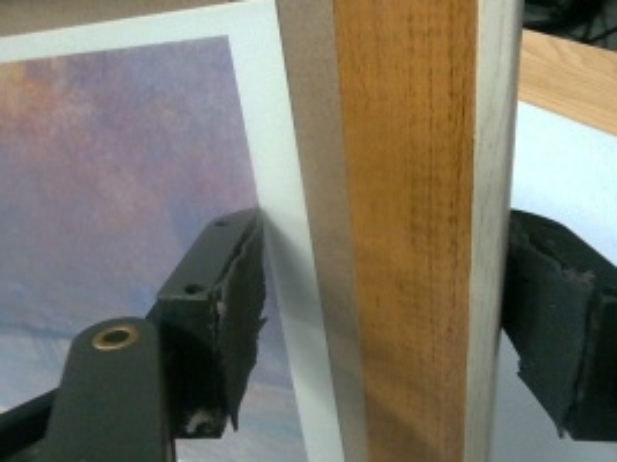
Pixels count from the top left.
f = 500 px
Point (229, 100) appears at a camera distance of 9.0 centimeters.
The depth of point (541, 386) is 8.0 centimeters.
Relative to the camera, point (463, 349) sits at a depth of 8.2 centimeters.
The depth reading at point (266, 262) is 9.8 centimeters.
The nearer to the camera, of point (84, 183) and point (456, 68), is point (456, 68).
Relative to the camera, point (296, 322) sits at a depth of 9.9 centimeters.
